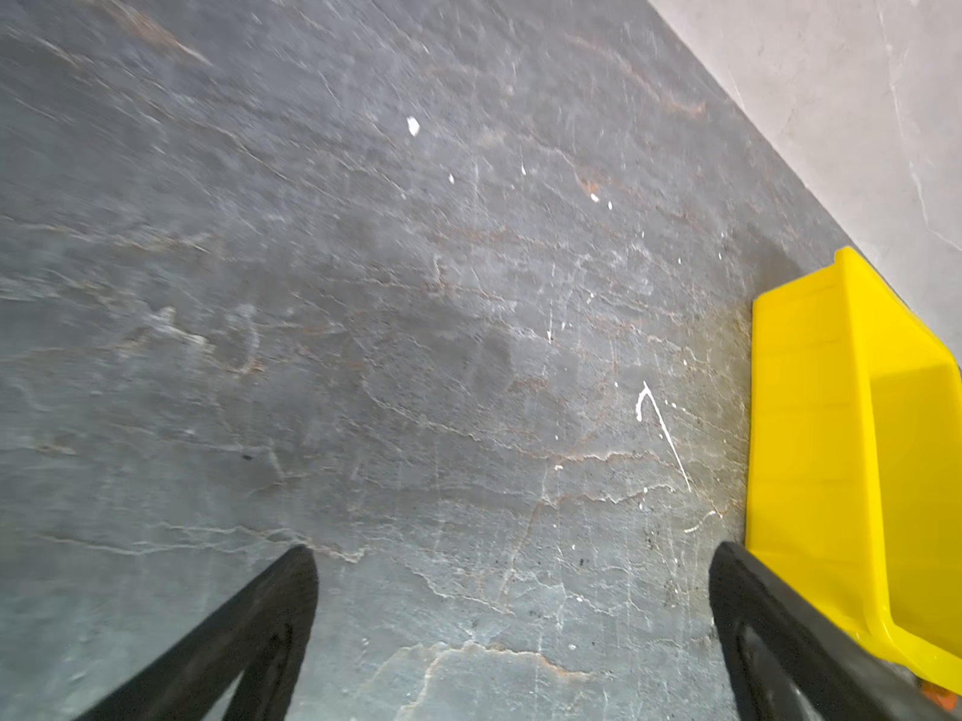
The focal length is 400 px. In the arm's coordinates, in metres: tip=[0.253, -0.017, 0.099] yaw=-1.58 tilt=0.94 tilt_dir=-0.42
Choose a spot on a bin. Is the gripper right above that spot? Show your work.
Bin: pixel (870, 521)
Going straight down, the gripper lands at: (405, 552)
Error right in the image ≈ 0.224 m
Error up in the image ≈ 0.008 m
Image right, in the arm's axes = (cos(yaw), sin(yaw)) = (cos(-1.58), sin(-1.58)) = (-0.009, -1.000)
Image up, in the arm's axes = (-sin(yaw), cos(yaw)) = (1.000, -0.009)
Move = error right × image right + error up × image up = 0.224 × (-0.009, -1.000) + 0.008 × (1.000, -0.009) = (0.006, -0.224) m
Goal = tip + move = (0.253, -0.017) + (0.006, -0.224) = (0.259, -0.241) m
Length of the move = √(0.006² + (-0.224)²) = 0.224 m
Lined up (within 0.02 m)? 0.224 ≥ 0.02, so no
